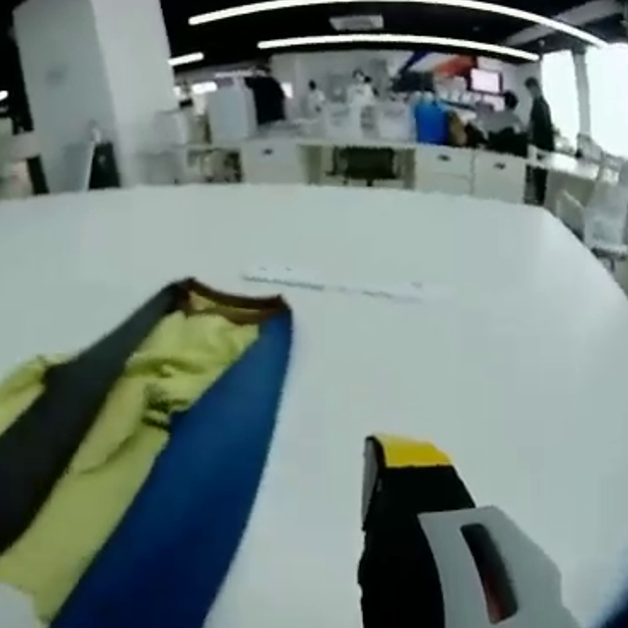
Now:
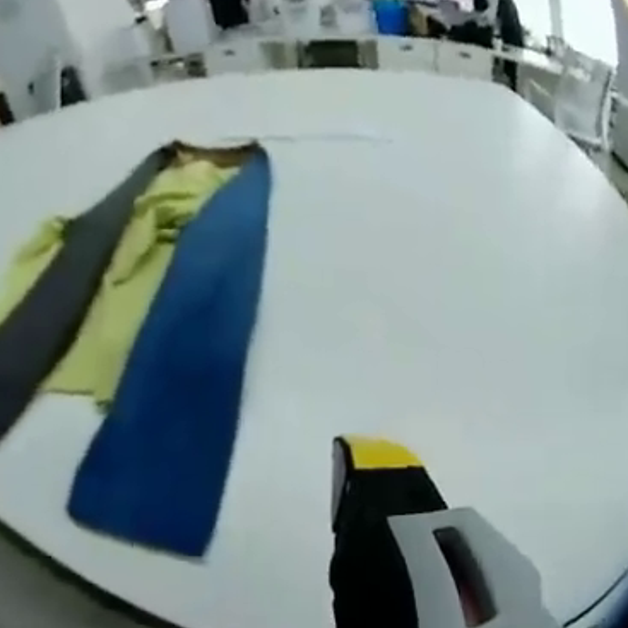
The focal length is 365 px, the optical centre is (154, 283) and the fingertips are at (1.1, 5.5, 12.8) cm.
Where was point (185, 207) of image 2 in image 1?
[182, 390]
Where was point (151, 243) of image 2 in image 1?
[135, 428]
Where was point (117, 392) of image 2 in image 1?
[64, 607]
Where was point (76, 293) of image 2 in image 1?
[41, 464]
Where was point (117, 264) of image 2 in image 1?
[91, 445]
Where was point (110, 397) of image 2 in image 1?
[53, 614]
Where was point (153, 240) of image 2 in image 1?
[138, 423]
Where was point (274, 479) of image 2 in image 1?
out of view
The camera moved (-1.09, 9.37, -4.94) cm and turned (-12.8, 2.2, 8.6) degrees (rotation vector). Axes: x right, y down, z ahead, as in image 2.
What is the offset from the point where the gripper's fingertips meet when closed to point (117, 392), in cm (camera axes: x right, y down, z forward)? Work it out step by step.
In image 1: (64, 607)
Lens distortion: too large to triangulate
Depth ~ 22.4 cm
Right of the camera ~ -2.4 cm
Down from the camera ~ 6.9 cm
From the fingertips = (right, down, depth) - fingertips = (-2.4, 6.9, 22.4) - (1.1, 5.5, 12.8) = (-3.5, 1.4, 9.6) cm
Between the fingers? no
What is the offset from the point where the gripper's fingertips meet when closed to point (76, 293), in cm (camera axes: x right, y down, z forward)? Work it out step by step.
In image 1: (41, 464)
Lens distortion: too large to triangulate
Depth ~ 33.0 cm
Right of the camera = (x - centre x) * depth / focal length = (76 - 154) * 33.0 / 365 = -7.1 cm
Down from the camera = (y - centre y) * depth / focal length = (293 - 283) * 33.0 / 365 = 0.9 cm
From the fingertips = (right, down, depth) - fingertips = (-7.1, 0.9, 33.0) - (1.1, 5.5, 12.8) = (-8.2, -4.6, 20.2) cm
Between the fingers? no
